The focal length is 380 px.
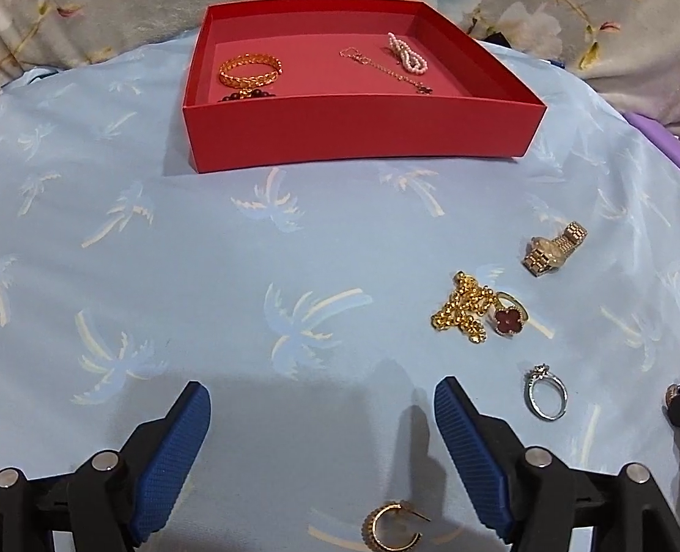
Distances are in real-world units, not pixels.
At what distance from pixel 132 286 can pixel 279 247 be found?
0.239ft

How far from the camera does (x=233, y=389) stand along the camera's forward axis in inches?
5.06

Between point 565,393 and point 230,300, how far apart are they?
15.2 cm

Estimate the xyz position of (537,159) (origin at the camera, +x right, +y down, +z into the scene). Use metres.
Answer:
(0.169, -0.099, 0.278)

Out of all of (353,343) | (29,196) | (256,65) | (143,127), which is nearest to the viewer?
(353,343)

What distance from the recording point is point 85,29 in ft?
1.091

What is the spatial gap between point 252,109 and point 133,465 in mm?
181

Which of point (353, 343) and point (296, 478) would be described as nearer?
point (296, 478)

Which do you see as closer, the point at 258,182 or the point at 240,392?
the point at 240,392

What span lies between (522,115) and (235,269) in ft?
0.707

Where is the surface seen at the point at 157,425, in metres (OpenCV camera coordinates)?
(-0.046, 0.038, 0.082)

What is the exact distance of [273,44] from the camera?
341 millimetres

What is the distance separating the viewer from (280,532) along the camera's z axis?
9.7cm

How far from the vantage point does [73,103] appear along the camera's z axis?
0.882 ft

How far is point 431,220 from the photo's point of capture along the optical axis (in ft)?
0.672

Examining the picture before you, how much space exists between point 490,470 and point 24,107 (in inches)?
18.29

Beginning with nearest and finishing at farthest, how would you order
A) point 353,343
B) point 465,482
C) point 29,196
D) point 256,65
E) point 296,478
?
point 465,482 → point 296,478 → point 353,343 → point 29,196 → point 256,65

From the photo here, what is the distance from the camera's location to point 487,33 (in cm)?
45.6

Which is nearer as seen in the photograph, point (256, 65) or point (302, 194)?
point (302, 194)

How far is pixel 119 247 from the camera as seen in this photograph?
0.552 feet

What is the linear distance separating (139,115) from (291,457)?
28.6 centimetres

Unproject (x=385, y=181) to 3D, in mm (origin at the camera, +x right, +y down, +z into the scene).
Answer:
(28, -58, 224)

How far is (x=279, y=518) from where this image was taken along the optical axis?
3.92 inches
